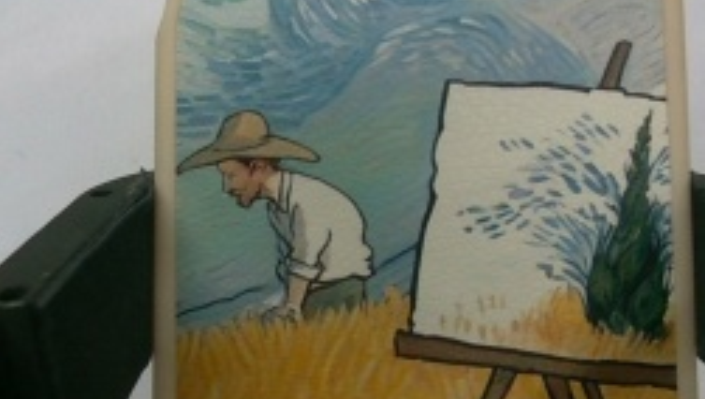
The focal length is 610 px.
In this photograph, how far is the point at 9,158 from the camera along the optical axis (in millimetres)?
233

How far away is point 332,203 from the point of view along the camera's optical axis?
0.267 ft

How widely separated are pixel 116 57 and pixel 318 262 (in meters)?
0.217

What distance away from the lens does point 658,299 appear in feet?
0.267

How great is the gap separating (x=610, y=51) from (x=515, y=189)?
0.075 feet

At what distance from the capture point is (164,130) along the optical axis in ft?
0.277

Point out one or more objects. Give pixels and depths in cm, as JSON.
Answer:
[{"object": "case", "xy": [419, 105], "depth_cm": 8.2}]

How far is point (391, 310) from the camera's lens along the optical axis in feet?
0.264

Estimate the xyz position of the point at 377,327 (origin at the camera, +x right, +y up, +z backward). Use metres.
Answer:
(0.003, -0.017, -0.081)

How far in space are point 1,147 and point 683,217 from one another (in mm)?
239

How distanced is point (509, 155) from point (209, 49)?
1.71 inches

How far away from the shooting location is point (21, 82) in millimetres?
256

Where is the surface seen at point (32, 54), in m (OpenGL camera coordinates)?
(-0.140, 0.063, -0.265)

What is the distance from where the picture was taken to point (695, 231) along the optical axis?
0.266 feet

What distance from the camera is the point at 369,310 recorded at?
81 mm
